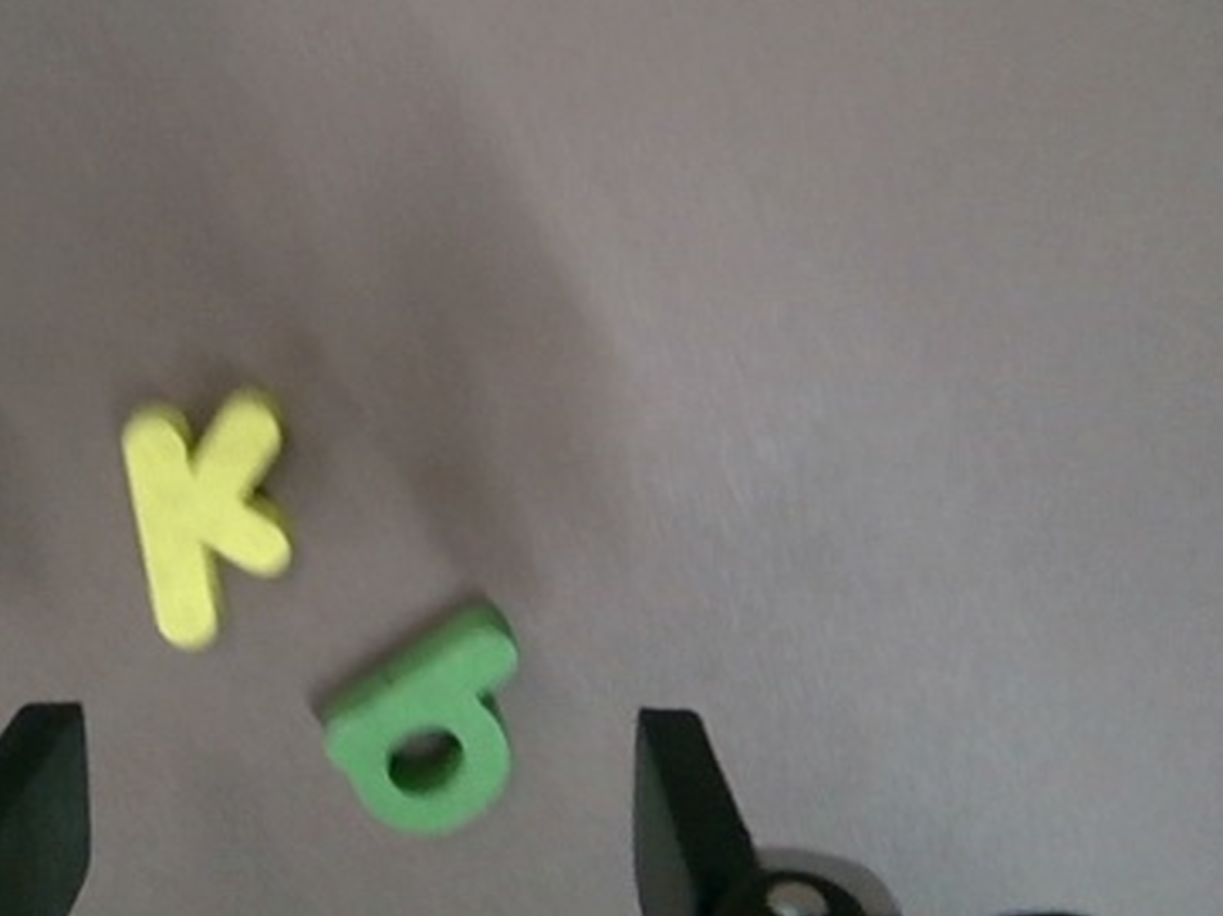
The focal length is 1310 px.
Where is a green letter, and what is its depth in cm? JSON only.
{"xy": [423, 714], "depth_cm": 19.2}
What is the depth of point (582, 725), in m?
0.20
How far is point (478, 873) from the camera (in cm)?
20.5
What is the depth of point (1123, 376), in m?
0.19
